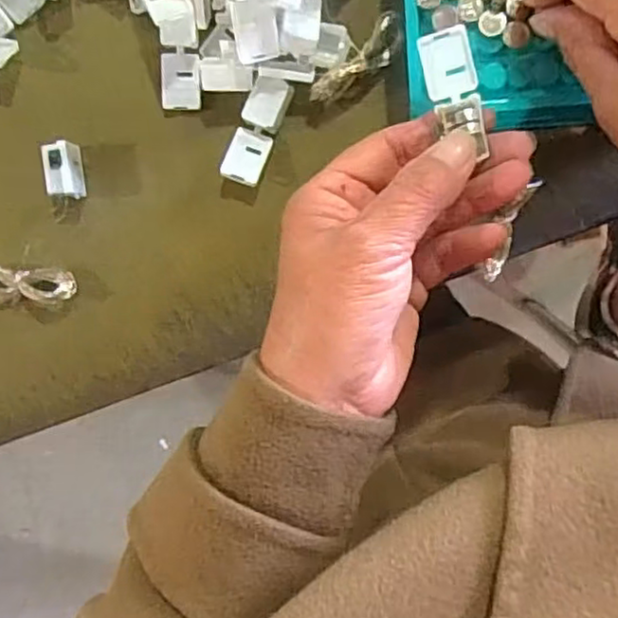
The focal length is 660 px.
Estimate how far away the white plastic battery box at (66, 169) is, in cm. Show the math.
Endpoints: (59, 140), (67, 197)
Physical size ≈ 2.9 cm
Size in the image = √((67 - 59)² + (197 - 140)²) = 58 px
Depth = focal length × physical size / size in the image = 660 × 2.9 / 58 = 33.0 cm
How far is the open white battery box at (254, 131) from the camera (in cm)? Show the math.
Endpoints: (277, 78), (236, 183)
Physical size ≈ 5.5 cm
Size in the image = √((277 - 236)² + (183 - 78)²) = 113 px
Depth = focal length × physical size / size in the image = 660 × 5.5 / 113 = 32.1 cm
